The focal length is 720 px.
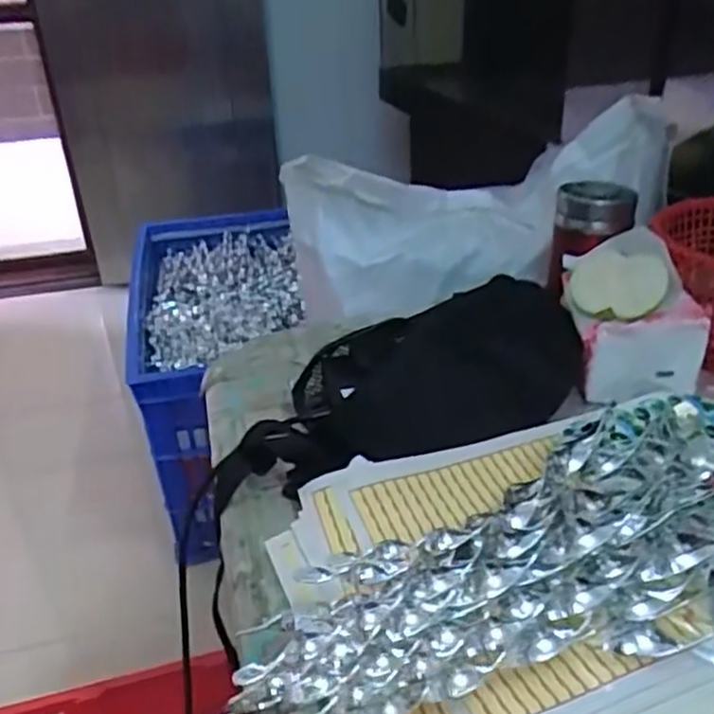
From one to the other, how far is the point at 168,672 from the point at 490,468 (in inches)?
24.88

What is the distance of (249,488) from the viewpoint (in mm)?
529

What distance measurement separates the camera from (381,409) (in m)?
0.545

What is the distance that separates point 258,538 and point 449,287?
16.79 inches

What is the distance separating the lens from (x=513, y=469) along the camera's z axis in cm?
54.3

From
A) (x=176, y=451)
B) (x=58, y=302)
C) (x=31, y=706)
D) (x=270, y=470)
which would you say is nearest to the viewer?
(x=270, y=470)

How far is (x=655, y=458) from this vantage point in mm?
517

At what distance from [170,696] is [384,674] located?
0.718 m

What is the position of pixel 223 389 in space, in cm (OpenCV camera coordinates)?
(-12.6, 3.1, 67.6)

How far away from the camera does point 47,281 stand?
2591 millimetres

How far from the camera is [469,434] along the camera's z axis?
548 millimetres

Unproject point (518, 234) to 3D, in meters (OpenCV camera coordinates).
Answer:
(0.191, -0.145, 0.849)

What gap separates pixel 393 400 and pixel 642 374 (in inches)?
8.76

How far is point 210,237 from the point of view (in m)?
1.810

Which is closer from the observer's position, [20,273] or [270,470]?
[270,470]

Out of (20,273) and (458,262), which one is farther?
(20,273)

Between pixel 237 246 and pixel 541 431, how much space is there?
4.372 ft

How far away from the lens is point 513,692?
373mm

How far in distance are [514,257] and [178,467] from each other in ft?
2.460

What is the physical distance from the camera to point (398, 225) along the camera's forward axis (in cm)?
85.9

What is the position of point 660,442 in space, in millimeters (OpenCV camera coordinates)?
(225, 64, 532)

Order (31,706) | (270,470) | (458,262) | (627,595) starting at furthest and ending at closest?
(31,706), (458,262), (270,470), (627,595)
